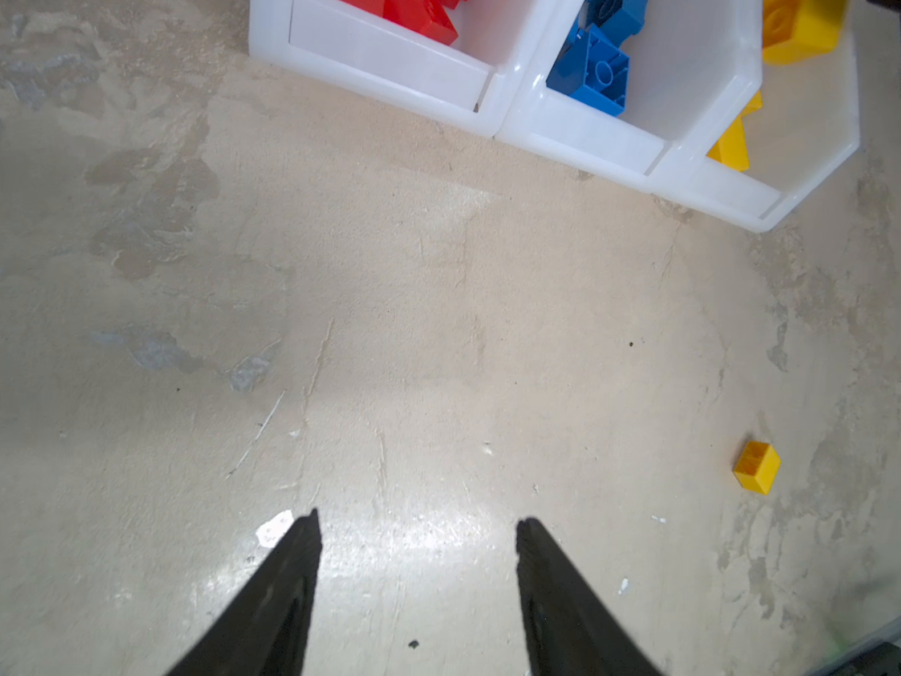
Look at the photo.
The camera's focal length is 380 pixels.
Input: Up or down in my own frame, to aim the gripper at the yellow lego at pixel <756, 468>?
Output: down
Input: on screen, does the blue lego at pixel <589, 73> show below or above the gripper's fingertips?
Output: above
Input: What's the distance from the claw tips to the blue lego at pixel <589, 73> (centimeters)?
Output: about 23.7 cm
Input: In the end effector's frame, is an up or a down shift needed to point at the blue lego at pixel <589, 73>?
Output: up
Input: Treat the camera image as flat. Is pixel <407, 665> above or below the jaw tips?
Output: below
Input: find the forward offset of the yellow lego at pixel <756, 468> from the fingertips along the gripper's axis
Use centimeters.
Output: about 14.8 cm
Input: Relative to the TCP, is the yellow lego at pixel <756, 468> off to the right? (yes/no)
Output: yes
